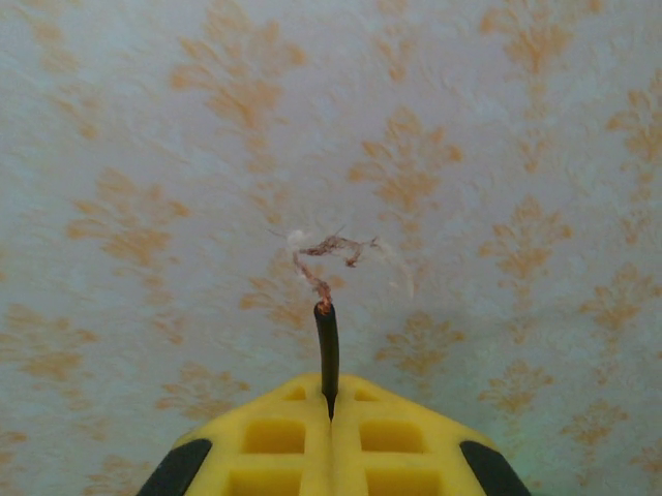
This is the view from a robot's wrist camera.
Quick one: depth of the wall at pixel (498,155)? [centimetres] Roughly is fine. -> About 21 centimetres
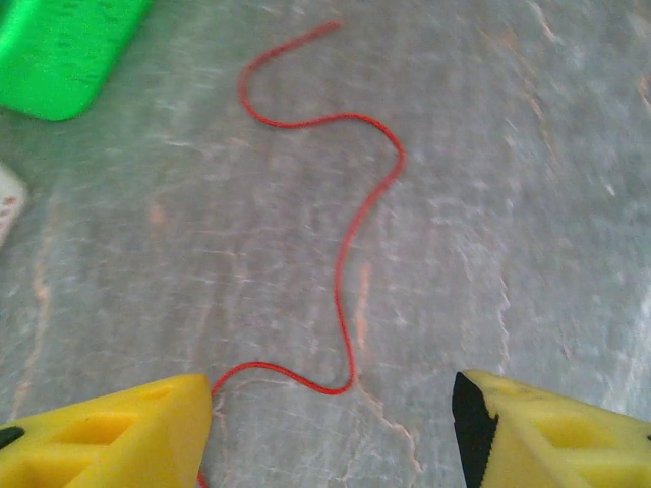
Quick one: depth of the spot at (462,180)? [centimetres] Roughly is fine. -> About 26 centimetres
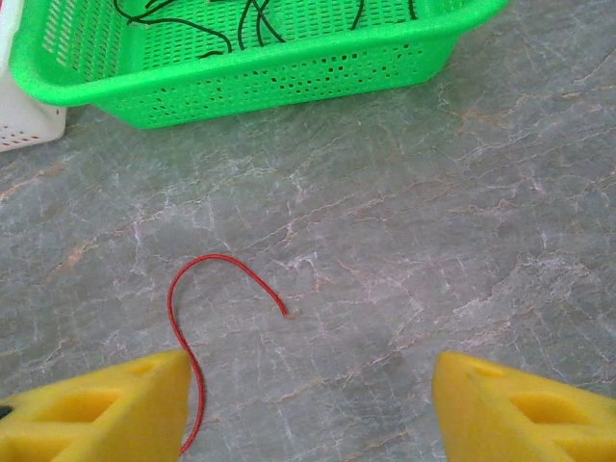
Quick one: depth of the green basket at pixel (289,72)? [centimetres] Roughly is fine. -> About 28 centimetres
